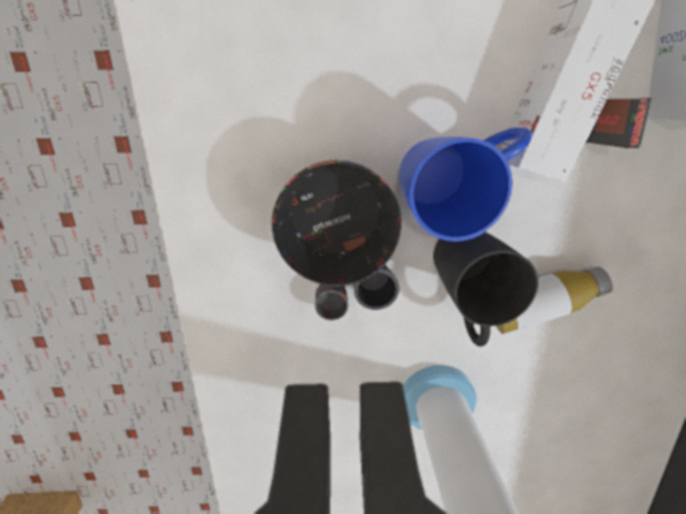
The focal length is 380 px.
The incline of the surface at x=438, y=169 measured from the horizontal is 0°.
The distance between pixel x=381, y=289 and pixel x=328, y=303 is 0.06 metres.
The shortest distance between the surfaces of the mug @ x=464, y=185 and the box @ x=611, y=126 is 0.08 metres.
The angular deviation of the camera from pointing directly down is 22°.
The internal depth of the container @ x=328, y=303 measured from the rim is 0.02 metres.
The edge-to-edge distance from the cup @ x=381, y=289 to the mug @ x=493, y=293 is 0.04 metres.
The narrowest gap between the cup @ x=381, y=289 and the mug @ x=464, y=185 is 0.06 metres.
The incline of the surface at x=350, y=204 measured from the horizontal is 0°.
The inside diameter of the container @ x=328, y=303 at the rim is 0.03 metres.
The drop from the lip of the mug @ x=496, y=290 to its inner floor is 0.08 metres.
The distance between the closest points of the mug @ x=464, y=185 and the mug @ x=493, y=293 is 0.02 metres.
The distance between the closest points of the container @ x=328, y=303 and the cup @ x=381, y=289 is 0.01 metres.
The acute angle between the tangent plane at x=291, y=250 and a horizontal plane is 79°.
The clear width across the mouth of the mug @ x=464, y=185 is 0.07 metres.
